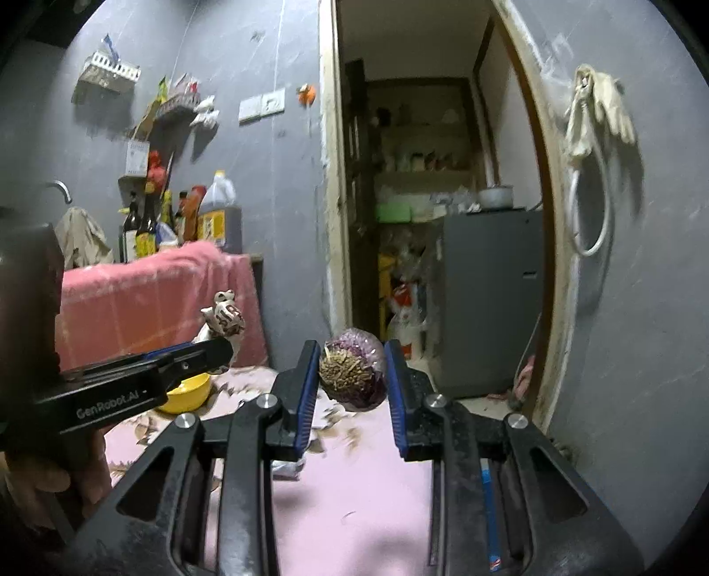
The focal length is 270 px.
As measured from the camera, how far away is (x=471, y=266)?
1.027 meters

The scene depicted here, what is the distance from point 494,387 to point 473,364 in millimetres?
189

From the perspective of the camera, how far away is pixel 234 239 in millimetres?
680

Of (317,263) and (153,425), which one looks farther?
(317,263)

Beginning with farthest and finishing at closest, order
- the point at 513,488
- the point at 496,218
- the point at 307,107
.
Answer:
the point at 496,218 → the point at 307,107 → the point at 513,488

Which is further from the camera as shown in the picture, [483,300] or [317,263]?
[483,300]

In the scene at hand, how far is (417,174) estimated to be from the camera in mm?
1907

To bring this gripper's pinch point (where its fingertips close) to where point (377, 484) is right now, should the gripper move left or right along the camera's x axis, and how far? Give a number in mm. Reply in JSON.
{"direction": "right", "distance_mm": 29}

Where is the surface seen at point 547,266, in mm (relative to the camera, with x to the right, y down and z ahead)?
(655, -51, 725)

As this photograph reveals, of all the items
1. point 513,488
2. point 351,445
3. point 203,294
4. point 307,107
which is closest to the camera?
point 513,488

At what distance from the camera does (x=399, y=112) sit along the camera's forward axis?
181.8 cm

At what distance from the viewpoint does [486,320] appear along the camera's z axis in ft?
3.434

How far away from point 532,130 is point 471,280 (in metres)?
0.647

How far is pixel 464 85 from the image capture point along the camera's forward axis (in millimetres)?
1593

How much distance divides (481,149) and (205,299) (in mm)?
1969

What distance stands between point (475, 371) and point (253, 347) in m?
0.950

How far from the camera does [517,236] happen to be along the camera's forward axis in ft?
3.221

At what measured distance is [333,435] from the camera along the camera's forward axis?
1.023 feet

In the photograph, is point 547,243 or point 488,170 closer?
point 547,243

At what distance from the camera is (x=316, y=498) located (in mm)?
216

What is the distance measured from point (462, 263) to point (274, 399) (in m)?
1.075

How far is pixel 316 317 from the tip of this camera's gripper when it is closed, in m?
0.683

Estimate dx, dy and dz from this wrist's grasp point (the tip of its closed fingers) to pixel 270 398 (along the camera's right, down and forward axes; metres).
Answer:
(-0.025, -0.001, -0.053)

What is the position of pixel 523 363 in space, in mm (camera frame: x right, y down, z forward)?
(791, 374, 1014)

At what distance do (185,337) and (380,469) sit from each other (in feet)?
1.463

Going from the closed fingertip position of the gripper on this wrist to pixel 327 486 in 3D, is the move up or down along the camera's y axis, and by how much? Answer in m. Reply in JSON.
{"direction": "down", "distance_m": 0.184}

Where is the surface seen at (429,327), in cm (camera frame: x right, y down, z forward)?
(44.9, 25.9, 147.9)
